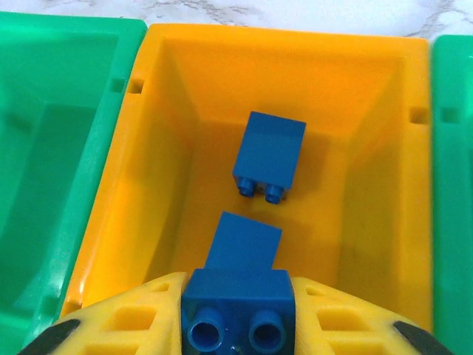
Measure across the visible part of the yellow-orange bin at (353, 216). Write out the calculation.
Real size ≈ 12.0 cm
Opposite edges: (105, 167), (429, 181)
Apparent size = √((429 − 105)² + (181 − 167)²) = 324 px
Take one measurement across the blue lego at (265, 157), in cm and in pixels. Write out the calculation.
Real size ≈ 3.1 cm
Opposite edges: (240, 151), (296, 164)
Apparent size = √((296 − 240)² + (164 − 151)²) = 57 px
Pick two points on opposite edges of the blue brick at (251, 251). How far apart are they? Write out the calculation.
Real size ≈ 3.1 cm
Opposite edges: (213, 239), (273, 258)
Apparent size = √((273 − 213)² + (258 − 239)²) = 63 px
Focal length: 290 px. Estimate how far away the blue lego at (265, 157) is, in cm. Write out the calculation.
Depth = focal length × real size ÷ apparent size = 290 × 3.1 ÷ 57 = 15.8 cm
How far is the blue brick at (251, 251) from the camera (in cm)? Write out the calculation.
Depth = focal length × real size ÷ apparent size = 290 × 3.1 ÷ 63 = 14.3 cm
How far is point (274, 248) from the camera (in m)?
0.142
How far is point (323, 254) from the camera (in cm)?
17.0
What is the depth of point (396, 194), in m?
0.104
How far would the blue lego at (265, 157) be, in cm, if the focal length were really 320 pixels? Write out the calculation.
Depth = focal length × real size ÷ apparent size = 320 × 3.1 ÷ 57 = 17.4 cm
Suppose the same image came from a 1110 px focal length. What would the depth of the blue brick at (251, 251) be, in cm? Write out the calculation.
Depth = focal length × real size ÷ apparent size = 1110 × 3.1 ÷ 63 = 54.6 cm
